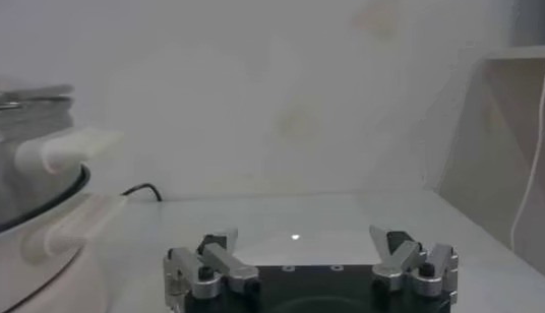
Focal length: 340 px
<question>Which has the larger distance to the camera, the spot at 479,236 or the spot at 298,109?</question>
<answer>the spot at 298,109</answer>
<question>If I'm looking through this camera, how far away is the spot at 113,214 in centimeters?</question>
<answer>28.4 cm</answer>
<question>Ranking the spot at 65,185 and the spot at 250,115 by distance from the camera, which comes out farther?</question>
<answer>the spot at 250,115</answer>
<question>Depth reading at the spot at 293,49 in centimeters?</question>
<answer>59.1 cm</answer>
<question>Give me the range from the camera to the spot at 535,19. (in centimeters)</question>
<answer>57.9 cm</answer>
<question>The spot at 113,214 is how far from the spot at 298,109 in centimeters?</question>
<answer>40.2 cm</answer>
